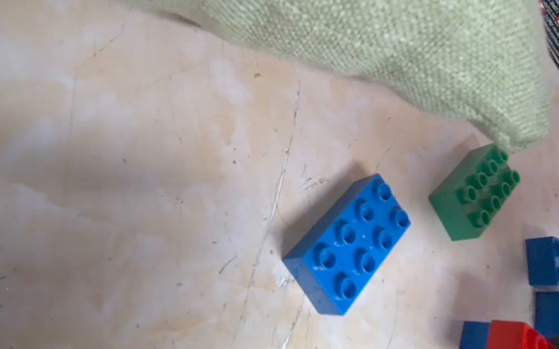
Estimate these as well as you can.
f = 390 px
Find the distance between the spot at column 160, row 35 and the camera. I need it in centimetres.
18.1

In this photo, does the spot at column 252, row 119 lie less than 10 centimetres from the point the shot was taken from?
no

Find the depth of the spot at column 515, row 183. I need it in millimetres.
254

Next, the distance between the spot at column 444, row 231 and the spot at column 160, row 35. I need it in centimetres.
19.6

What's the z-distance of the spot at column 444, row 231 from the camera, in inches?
9.6

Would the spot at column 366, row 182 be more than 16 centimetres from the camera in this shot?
yes

